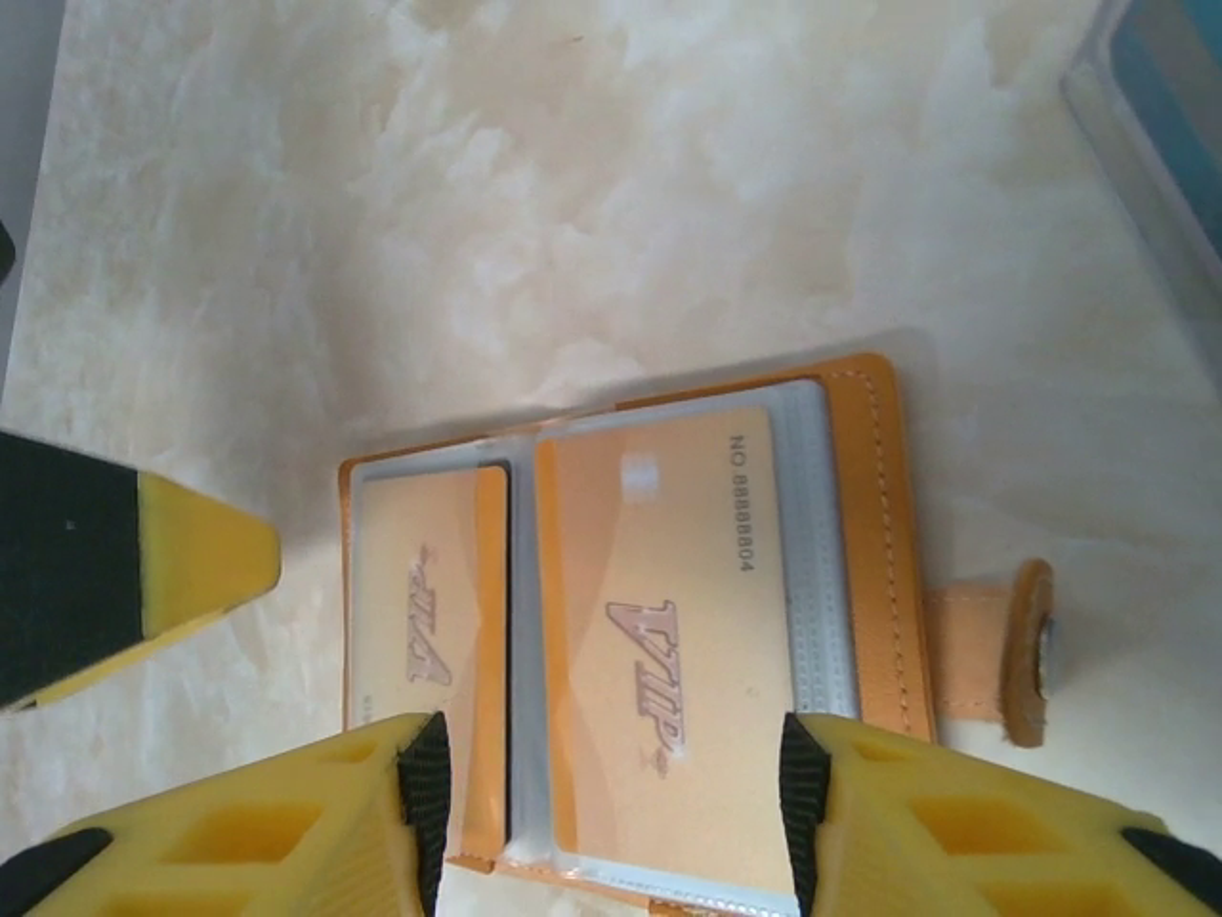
| the card seen at (659,516) z-depth | 14.7 centimeters |
| length of the card seen at (659,516) | 8.6 centimeters |
